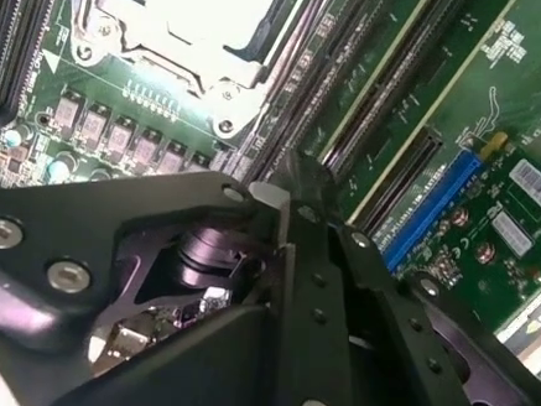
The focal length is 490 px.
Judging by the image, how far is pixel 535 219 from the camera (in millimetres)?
142

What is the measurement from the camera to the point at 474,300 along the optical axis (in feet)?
0.49

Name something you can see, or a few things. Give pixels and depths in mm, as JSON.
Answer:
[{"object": "expansion card", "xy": [518, 223], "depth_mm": 149}]

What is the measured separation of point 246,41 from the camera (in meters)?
0.17

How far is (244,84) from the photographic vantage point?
6.79 inches

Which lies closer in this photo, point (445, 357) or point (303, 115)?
point (445, 357)

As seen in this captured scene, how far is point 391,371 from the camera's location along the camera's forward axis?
0.09 meters

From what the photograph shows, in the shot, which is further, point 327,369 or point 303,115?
point 303,115

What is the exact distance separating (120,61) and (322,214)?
3.78 inches

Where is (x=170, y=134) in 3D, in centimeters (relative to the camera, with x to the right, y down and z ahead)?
(-3.8, -2.6, 18.7)

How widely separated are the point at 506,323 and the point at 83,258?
4.56 inches

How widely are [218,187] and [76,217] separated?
41 mm

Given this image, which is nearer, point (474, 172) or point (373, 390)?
point (373, 390)

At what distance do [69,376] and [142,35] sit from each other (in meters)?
0.13

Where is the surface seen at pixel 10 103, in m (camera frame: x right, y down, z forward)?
(-0.096, -0.037, 0.179)

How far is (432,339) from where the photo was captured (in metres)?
0.10

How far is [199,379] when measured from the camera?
0.231 ft

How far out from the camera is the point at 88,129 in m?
0.18
